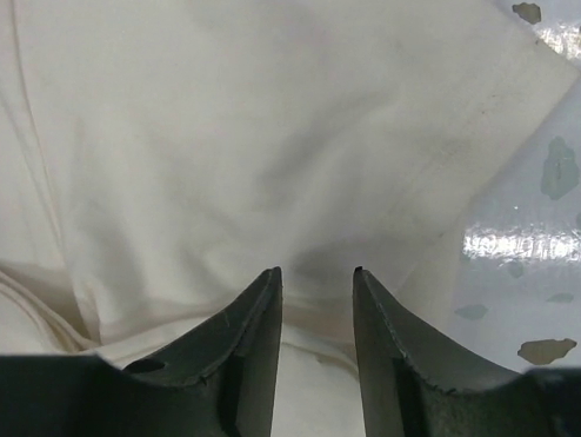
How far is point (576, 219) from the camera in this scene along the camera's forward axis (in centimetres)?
14.5

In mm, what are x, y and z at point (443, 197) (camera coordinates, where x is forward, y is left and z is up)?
(148, -50, 7)

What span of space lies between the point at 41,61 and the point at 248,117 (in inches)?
3.16

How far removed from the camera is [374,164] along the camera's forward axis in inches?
5.92

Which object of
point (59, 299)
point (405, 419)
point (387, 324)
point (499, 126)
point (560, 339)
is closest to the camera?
point (405, 419)

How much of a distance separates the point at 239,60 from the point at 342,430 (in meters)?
0.142

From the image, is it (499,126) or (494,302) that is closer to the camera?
(499,126)

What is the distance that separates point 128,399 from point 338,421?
0.155 metres

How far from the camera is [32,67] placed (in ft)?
0.566

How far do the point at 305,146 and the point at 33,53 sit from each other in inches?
4.13

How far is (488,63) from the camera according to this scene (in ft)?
0.435

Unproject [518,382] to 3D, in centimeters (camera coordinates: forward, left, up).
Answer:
(3.4, -1.7, -1.2)

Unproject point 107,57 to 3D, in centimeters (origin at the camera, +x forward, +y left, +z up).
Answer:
(16.4, 6.3, 5.6)

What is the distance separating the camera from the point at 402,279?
0.530 ft

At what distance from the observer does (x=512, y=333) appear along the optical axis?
16.3cm

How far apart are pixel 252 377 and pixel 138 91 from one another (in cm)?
11.5

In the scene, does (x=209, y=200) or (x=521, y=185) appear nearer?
(x=521, y=185)

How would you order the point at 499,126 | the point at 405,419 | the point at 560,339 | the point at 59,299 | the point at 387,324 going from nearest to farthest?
the point at 405,419 → the point at 387,324 → the point at 499,126 → the point at 560,339 → the point at 59,299

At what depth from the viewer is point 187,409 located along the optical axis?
0.048 meters

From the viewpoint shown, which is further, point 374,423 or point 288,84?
point 288,84

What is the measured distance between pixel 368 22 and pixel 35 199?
144mm

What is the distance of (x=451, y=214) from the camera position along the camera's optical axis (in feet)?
0.493

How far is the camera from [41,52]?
0.557 feet
